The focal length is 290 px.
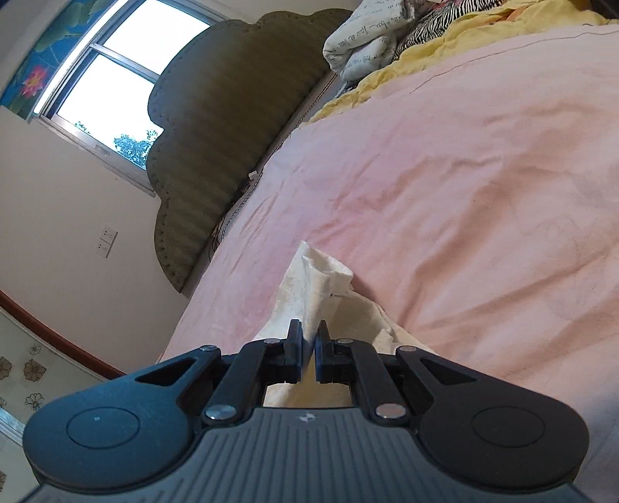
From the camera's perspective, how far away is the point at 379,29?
52.4 cm

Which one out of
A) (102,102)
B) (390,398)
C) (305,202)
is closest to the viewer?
(390,398)

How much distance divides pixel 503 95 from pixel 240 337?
1.104 feet

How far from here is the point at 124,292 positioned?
145.1 cm

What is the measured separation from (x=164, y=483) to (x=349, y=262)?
0.187m

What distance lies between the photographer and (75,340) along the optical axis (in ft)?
4.560

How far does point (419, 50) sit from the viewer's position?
0.341 metres

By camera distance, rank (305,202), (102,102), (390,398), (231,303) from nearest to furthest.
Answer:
(390,398), (305,202), (231,303), (102,102)

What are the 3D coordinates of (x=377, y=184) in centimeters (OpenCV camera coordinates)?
(5.7, -6.5, 22.9)

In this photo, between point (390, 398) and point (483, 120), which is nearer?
point (390, 398)

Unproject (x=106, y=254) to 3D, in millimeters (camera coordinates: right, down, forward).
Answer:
(-1168, -53, 1376)

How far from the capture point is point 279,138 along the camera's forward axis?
1.454 meters

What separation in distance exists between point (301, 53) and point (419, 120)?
1643 mm

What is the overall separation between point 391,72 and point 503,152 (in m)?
0.370

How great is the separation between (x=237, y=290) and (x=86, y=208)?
150.6 centimetres

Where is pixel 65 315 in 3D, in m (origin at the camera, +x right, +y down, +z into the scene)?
(-1.560, 0.334, 1.345)

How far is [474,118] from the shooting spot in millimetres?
154

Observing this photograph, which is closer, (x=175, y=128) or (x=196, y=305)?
(x=196, y=305)

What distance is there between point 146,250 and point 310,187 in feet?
4.634

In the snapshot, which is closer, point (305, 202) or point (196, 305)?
point (305, 202)

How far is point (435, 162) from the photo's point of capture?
17.6 cm

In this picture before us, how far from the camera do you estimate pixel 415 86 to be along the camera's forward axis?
26.3 cm

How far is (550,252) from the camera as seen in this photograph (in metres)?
0.090
